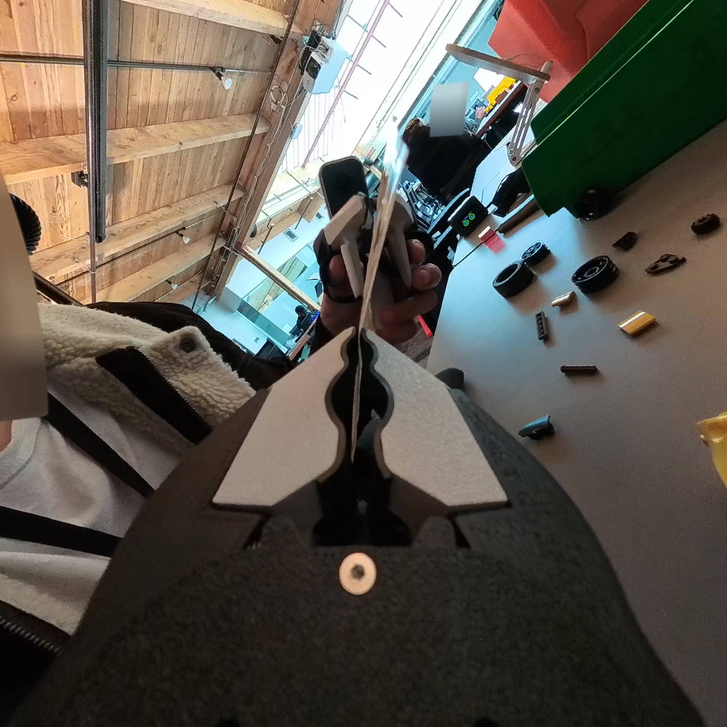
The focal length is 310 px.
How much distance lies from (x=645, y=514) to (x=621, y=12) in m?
0.948

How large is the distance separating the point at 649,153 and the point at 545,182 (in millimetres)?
90

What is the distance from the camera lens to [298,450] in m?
0.076

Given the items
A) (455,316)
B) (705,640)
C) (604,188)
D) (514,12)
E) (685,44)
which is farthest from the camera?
(514,12)

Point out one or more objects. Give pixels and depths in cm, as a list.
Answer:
- sheet (375, 244): 12.3 cm

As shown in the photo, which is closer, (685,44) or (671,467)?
(671,467)

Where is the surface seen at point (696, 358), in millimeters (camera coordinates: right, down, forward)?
(185, -3, 169)

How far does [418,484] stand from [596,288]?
0.289 m

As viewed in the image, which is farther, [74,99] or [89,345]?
[74,99]

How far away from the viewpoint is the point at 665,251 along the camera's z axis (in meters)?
0.236

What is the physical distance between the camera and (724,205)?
22.0cm

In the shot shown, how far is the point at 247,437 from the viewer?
7.9 centimetres

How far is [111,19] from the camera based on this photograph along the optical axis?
2.382 m

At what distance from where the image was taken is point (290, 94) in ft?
13.930

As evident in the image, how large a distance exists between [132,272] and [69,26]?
9.535ft

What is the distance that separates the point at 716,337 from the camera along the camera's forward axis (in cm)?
16.8

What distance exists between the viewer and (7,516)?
0.198m

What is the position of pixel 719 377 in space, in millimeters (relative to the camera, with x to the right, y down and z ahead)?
(181, 7, 155)
